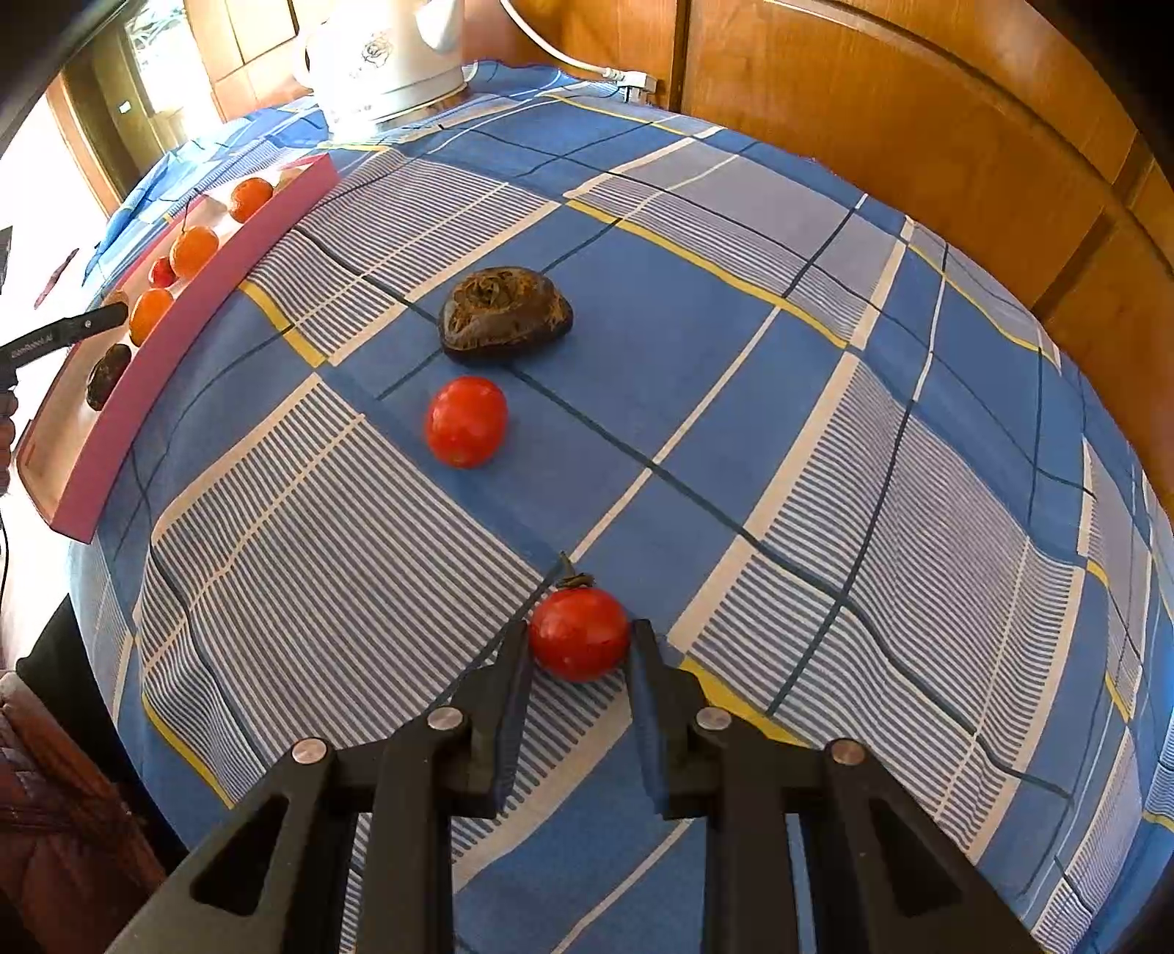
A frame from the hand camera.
Verify: width of the small red stemmed tomato near (580, 633) > 1 cm? Return a boolean.
True
Which of the loose red tomato near (466, 420) and the blue checked tablecloth near (734, 294) is at the front, depth-wise?
The loose red tomato.
What's the camera depth reading for the small red stemmed tomato near (580, 633), in centimeters?
10.6 cm.
Range to the dark wrinkled brown fruit near (505, 316), in centimeters?
14.5 cm.
